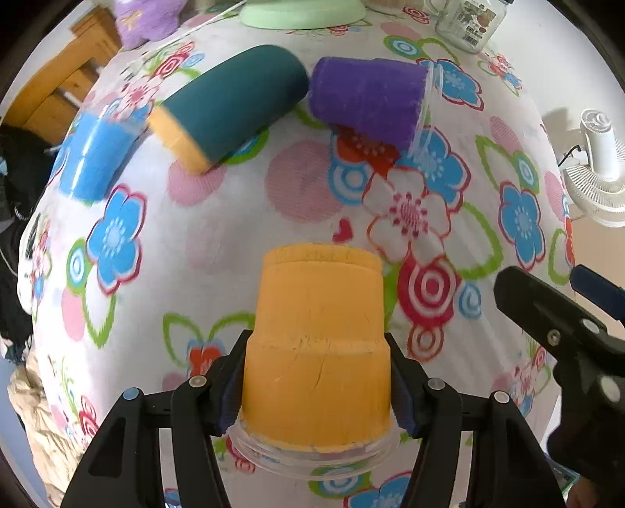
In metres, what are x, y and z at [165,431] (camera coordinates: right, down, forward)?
(-0.134, 0.143, 0.149)

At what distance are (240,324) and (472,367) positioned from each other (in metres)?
0.185

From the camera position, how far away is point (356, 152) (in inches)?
6.43

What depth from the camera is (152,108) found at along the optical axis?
166 millimetres

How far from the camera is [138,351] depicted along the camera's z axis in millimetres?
153

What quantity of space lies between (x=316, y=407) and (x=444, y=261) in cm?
14.0

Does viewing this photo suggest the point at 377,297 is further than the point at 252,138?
No

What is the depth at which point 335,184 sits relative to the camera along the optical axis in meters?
0.162

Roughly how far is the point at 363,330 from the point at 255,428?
0.056m

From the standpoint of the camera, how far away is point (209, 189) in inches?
6.33

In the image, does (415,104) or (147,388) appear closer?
(415,104)

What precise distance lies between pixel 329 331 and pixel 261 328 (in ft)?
0.088

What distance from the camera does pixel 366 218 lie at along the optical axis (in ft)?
0.526

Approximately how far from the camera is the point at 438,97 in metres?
0.169

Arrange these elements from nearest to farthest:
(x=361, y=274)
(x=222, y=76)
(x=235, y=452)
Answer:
(x=361, y=274)
(x=222, y=76)
(x=235, y=452)

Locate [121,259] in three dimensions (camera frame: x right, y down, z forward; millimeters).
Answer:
(-167, -11, 157)

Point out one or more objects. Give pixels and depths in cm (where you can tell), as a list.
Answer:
- blue cup (95, 156)
- teal cup (234, 107): 12.1 cm
- purple cup (371, 104): 11.6 cm
- glass jar (468, 21)
- orange cup (318, 347): 7.7 cm

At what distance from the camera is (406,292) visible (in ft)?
0.518
